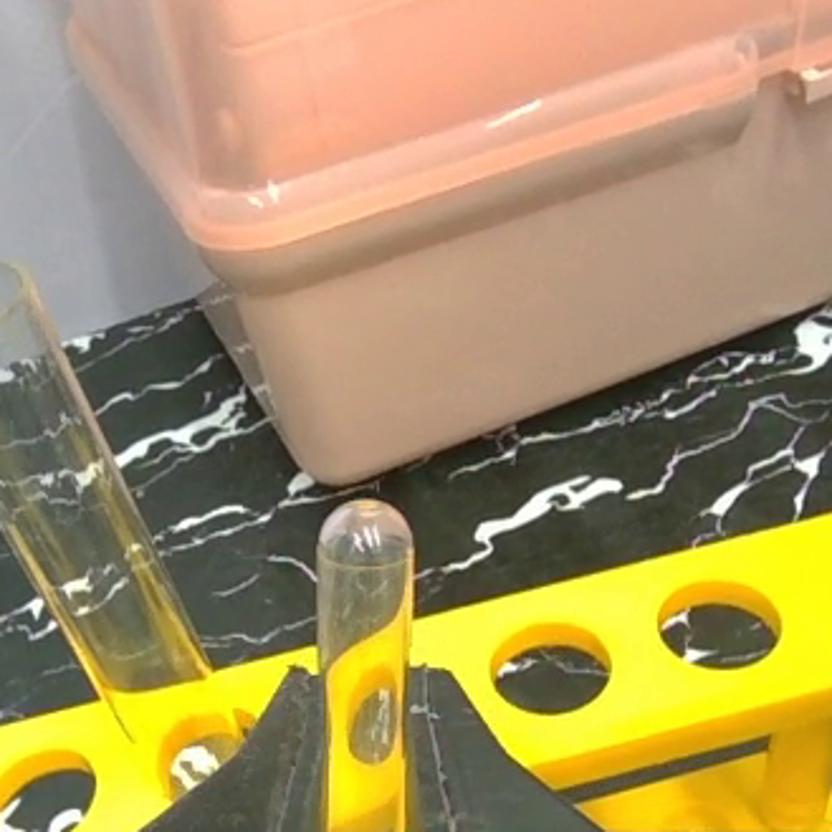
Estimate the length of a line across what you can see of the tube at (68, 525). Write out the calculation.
Actual size ≈ 1.7 cm
Endpoints: (16, 555), (128, 491)
Size in the image = √((128 - 16)² + (555 - 491)²) = 129 px
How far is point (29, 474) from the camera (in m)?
0.138
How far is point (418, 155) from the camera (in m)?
0.297
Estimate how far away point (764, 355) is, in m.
0.398
